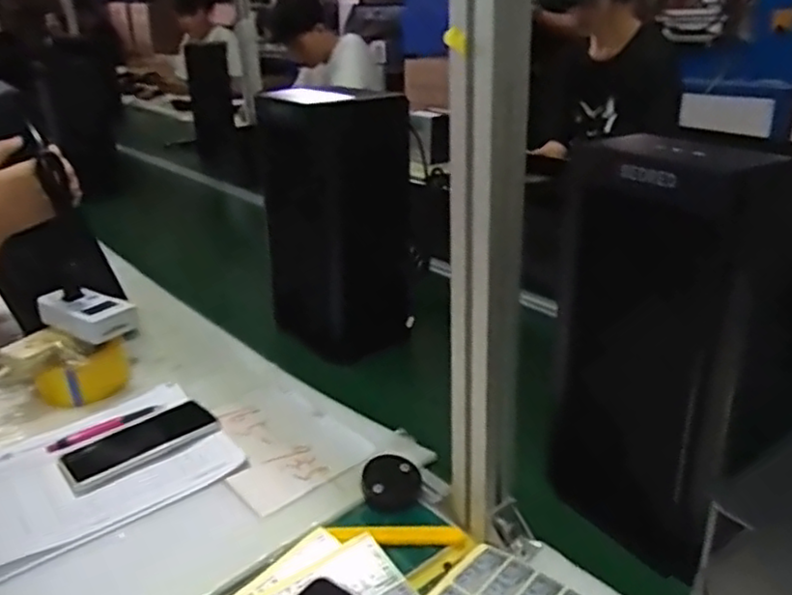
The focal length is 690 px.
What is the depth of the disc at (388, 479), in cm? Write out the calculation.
Edge pixels: (360, 483), (422, 483)
Physical span ≈ 6.2 cm
Span in the image = 422 - 360 = 62 px
Depth = focal length · physical span / span in the image = 690 · 6.2 / 62 = 69.0 cm
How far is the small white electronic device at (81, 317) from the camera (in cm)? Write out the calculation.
Edge pixels: (37, 299), (136, 329)
Physical span ≈ 13.5 cm
Span in the image = √((136 - 37)² + (329 - 299)²) = 103 px
Depth = focal length · physical span / span in the image = 690 · 13.5 / 103 = 90.4 cm
